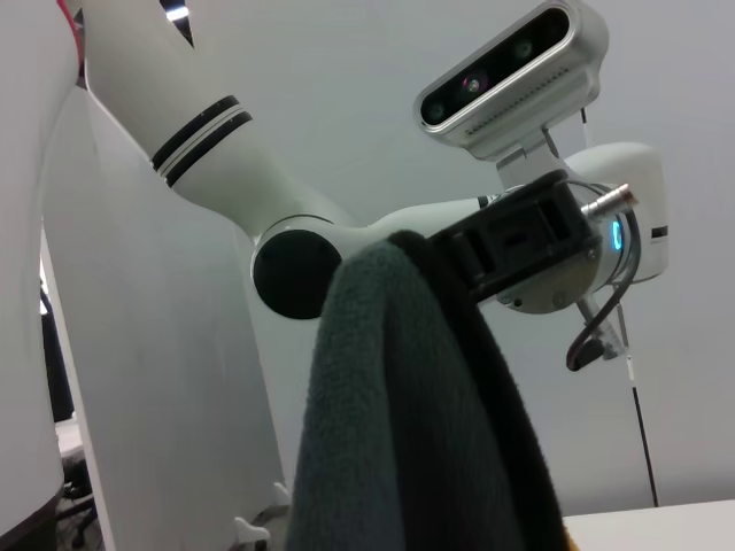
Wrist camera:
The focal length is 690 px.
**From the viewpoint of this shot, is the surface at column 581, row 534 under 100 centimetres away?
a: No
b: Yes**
b: Yes

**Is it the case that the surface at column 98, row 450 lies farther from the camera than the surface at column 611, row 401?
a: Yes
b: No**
a: Yes

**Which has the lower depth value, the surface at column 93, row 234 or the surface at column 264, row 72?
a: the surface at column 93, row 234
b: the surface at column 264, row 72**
b: the surface at column 264, row 72

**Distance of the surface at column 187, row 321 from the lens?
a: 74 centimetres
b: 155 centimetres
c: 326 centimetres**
b: 155 centimetres

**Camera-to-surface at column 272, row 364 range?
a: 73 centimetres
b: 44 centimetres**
a: 73 centimetres

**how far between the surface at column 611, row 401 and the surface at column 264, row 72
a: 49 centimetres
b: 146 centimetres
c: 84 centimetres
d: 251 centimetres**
a: 49 centimetres

